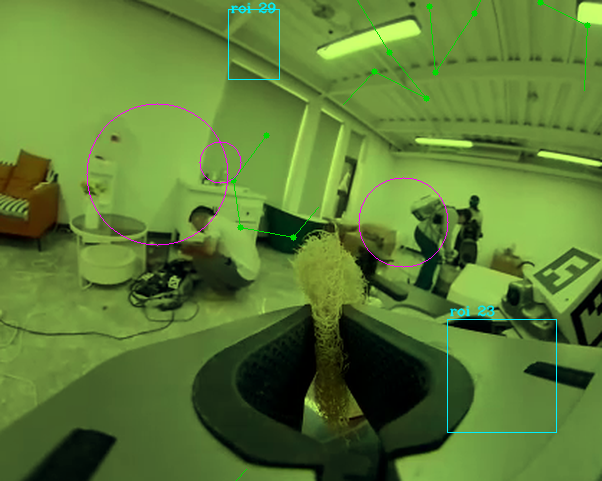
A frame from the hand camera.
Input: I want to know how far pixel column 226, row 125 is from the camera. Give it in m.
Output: roughly 2.67 meters
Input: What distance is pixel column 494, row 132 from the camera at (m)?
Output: roughly 2.59 meters
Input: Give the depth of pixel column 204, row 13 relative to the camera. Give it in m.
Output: roughly 1.66 meters
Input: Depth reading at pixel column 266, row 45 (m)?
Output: roughly 2.24 meters
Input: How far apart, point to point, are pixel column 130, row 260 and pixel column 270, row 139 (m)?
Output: roughly 2.57 meters
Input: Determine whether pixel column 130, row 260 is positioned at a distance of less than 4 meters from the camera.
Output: yes
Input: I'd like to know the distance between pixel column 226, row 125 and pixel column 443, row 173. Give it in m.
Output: roughly 4.65 meters
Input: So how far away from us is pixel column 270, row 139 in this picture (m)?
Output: roughly 3.20 meters
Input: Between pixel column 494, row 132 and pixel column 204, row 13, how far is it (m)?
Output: roughly 4.76 meters
